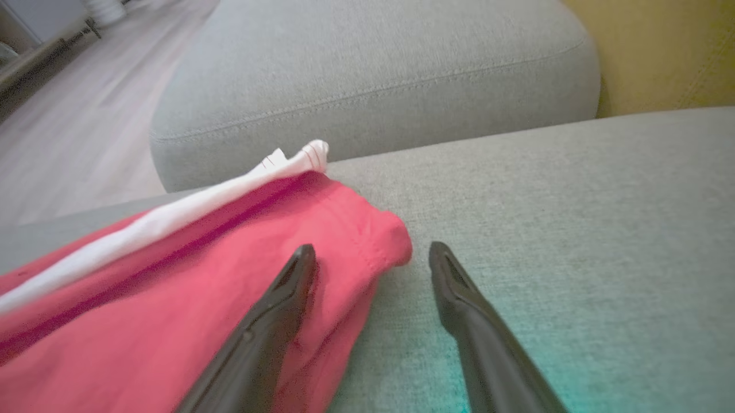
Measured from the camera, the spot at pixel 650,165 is 14.2 cm away.
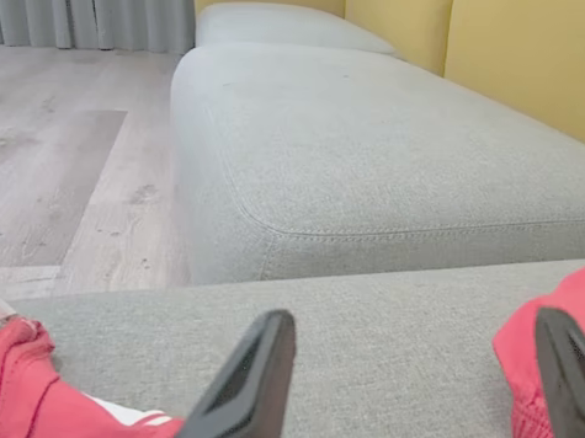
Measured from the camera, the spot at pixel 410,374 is 26.8 cm away.
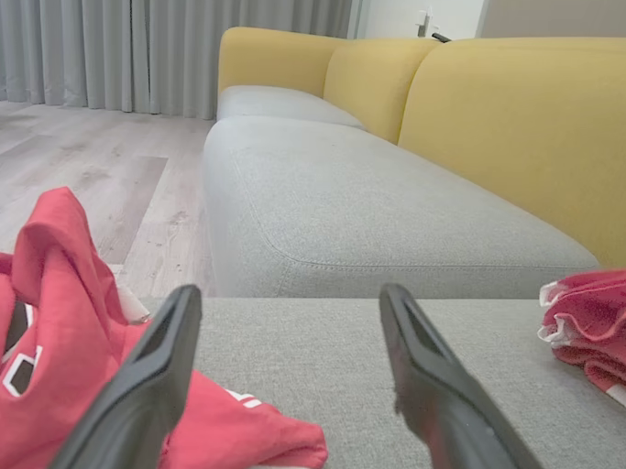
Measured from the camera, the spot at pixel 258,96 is 216.3 cm away.
